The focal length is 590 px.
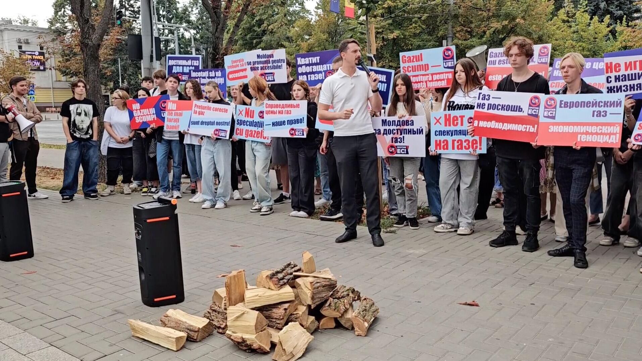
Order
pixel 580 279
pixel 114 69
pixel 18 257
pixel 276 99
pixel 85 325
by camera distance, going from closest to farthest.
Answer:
pixel 85 325 < pixel 580 279 < pixel 18 257 < pixel 276 99 < pixel 114 69

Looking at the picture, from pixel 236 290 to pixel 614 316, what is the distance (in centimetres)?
299

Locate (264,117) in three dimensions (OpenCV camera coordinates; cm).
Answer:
(-91, -102, 945)

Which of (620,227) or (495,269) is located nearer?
(495,269)

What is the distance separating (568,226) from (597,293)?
1385 mm

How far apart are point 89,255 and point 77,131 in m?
4.60

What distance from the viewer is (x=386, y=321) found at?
15.3 ft

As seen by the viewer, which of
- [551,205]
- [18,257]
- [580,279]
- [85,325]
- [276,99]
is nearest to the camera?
[85,325]

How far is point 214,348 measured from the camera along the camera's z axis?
169 inches

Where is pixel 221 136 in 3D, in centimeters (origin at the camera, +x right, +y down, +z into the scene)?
(-170, -75, 1001)

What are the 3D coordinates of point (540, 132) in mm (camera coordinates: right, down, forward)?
(2373, -520, 6316)

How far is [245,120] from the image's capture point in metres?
9.81

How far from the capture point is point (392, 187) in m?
8.47

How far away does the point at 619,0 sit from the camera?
4903 centimetres

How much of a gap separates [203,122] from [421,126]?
13.7 feet

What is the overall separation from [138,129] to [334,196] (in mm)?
4574

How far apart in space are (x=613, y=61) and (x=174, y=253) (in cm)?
496

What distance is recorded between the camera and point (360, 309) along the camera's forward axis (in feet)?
14.6

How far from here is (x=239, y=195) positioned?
11438mm

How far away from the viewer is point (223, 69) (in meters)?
12.2

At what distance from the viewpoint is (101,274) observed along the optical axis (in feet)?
20.7

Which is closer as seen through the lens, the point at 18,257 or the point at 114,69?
the point at 18,257

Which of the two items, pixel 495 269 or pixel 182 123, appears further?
pixel 182 123
